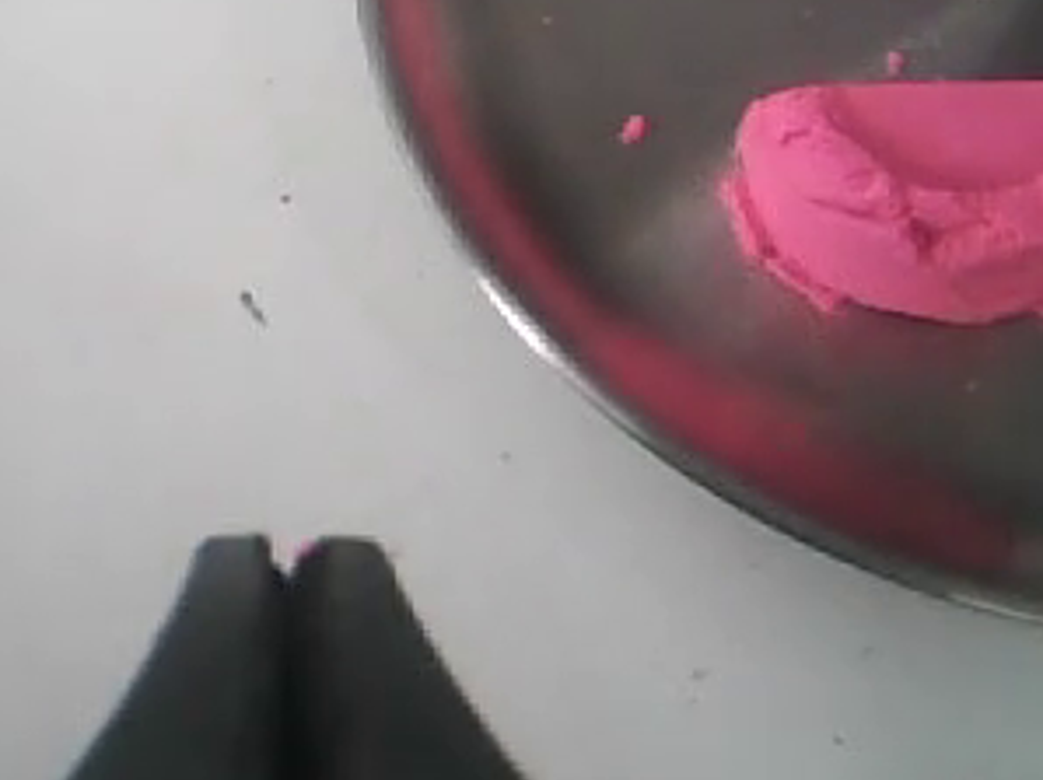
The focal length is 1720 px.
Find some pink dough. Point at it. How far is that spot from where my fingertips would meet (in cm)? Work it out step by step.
Where the fingertips would meet: pixel (292, 665), depth: about 12.0 cm
Pink dough: pixel (939, 197), depth: about 27.1 cm
Forward = object depth - fingertip depth = 27.1 - 12.0 = 15.1 cm
Right of the fingertips: about 10.4 cm
Down from the fingertips: about -3.3 cm
Straight-line distance = sqrt(forward^2 + right^2 + down^2) = sqrt(15.1^2 + 10.4^2 + (-3.3)^2) = 18.6 cm
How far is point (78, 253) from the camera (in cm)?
31.5
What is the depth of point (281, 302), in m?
0.305
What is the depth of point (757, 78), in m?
0.309
